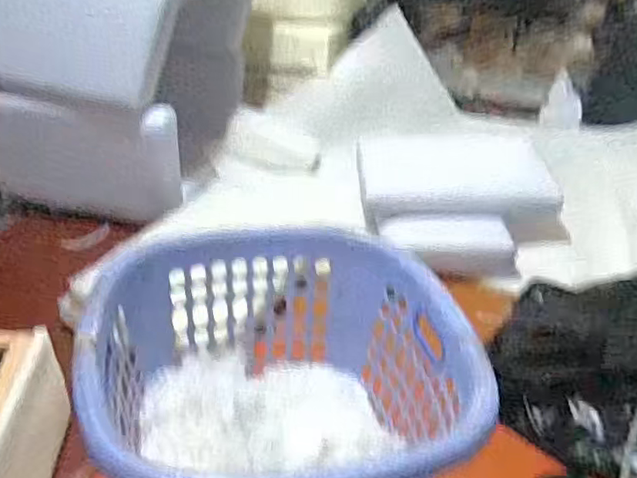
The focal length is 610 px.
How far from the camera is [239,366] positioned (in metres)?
0.828

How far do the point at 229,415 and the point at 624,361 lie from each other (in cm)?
82.5

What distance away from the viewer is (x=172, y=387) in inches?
30.07

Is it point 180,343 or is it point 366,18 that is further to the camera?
point 366,18

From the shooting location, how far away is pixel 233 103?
1863 millimetres

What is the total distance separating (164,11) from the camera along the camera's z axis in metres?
1.290

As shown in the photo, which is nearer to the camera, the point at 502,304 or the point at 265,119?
the point at 502,304

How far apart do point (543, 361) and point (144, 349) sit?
762 mm

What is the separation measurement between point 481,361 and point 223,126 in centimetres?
133.7

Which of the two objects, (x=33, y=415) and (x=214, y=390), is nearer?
(x=214, y=390)

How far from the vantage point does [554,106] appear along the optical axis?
2.341 meters

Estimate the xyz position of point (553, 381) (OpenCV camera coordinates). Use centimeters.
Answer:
(41.9, 25.7, 113.6)

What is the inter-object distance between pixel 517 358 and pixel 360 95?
3.754 feet

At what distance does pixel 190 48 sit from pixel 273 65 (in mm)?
457

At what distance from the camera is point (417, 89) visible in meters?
2.202

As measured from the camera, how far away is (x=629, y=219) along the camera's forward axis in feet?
5.202

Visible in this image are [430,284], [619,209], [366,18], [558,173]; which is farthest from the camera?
[366,18]

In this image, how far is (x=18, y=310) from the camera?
1664mm

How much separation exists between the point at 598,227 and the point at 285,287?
1.079 metres

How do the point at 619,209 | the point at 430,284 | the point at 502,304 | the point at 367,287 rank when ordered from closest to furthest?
1. the point at 430,284
2. the point at 367,287
3. the point at 502,304
4. the point at 619,209

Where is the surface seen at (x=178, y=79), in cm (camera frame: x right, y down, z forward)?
(-35.3, -39.6, 151.4)

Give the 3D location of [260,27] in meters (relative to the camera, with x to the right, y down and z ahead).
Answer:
(-0.181, -0.645, 1.884)

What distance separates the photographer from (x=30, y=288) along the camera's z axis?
1697 mm
